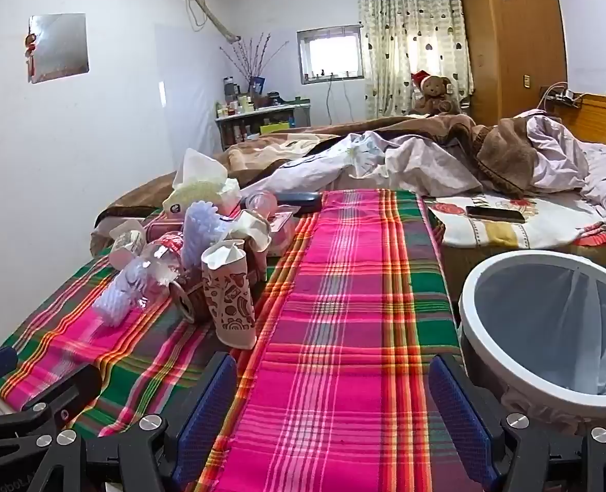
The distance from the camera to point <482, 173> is 86cm.
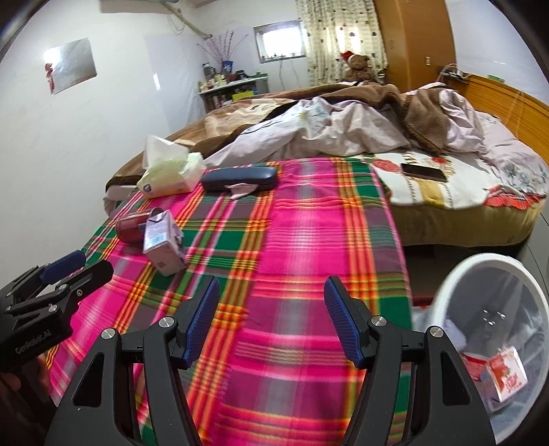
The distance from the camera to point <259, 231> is 28cm.
